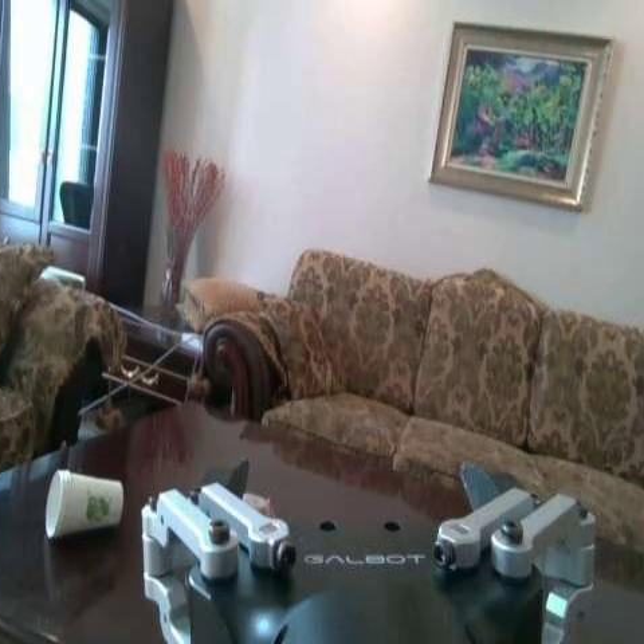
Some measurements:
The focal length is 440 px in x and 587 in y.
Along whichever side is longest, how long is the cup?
roughly 4.4 inches

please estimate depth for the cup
roughly 25.8 inches

